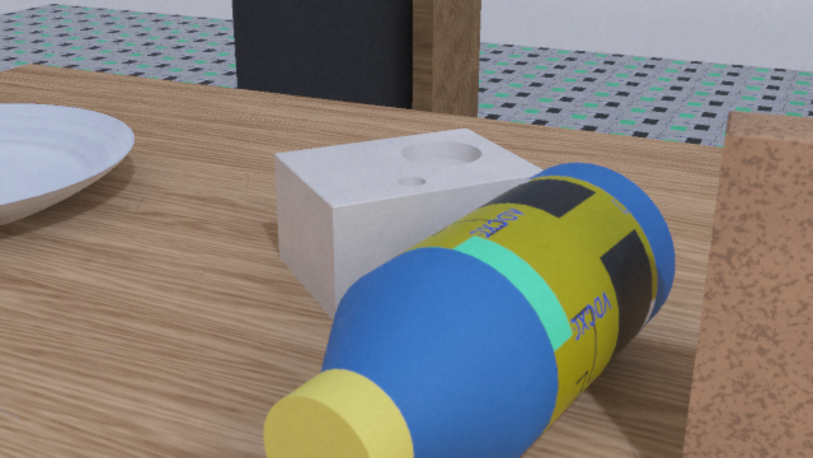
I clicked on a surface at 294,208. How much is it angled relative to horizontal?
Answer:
90 degrees
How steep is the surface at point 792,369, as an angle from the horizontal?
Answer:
90 degrees
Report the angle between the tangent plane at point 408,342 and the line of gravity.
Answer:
56 degrees
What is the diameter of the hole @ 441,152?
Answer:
3 centimetres
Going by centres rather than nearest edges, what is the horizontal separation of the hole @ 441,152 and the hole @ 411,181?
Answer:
3 centimetres
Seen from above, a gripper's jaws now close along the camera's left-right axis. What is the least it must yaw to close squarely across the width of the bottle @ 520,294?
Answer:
34 degrees
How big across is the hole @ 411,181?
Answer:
1 centimetre
